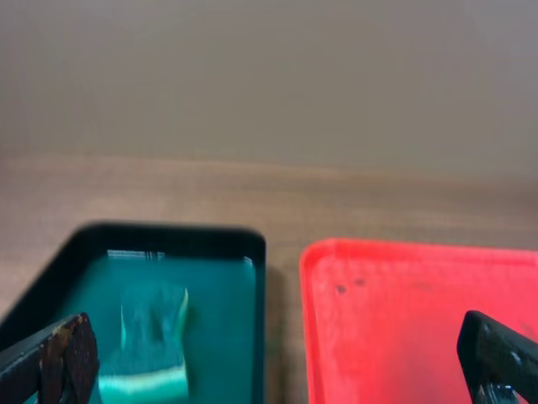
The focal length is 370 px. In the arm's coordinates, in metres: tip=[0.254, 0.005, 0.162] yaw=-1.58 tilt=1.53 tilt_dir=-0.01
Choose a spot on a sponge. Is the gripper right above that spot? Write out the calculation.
Sponge: pixel (154, 336)
Where the gripper would land: below the picture
Gap right in the picture: about -0.081 m
Gap up in the picture: about 0.121 m
Picture right, in the arm's axes = (cos(yaw), sin(yaw)) = (cos(-1.58), sin(-1.58)) = (-0.009, -1.000)
Picture up, in the arm's axes = (-sin(yaw), cos(yaw)) = (1.000, -0.009)
Move = gap right * picture right + gap up * picture up = -0.081 * (-0.009, -1.000) + 0.121 * (1.000, -0.009) = (0.122, 0.080) m
Goal = tip + move = (0.254, 0.005) + (0.122, 0.080) = (0.376, 0.085) m
Distance to move = sqrt(0.122^2 + 0.080^2) = 0.146 m
Lined up (within 0.02 m)? 0.146 >= 0.02, so no
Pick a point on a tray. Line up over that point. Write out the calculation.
Tray: pixel (222, 293)
Where the gripper would land: below the picture
Gap right in the picture: about -0.041 m
Gap up in the picture: about 0.194 m
Picture right, in the arm's axes = (cos(yaw), sin(yaw)) = (cos(-1.58), sin(-1.58)) = (-0.009, -1.000)
Picture up, in the arm's axes = (-sin(yaw), cos(yaw)) = (1.000, -0.009)
Move = gap right * picture right + gap up * picture up = -0.041 * (-0.009, -1.000) + 0.194 * (1.000, -0.009) = (0.194, 0.039) m
Goal = tip + move = (0.254, 0.005) + (0.194, 0.039) = (0.448, 0.044) m
Distance to move = sqrt(0.194^2 + 0.039^2) = 0.198 m
Lined up before moving (within 0.02 m)? 0.198 >= 0.02, so no
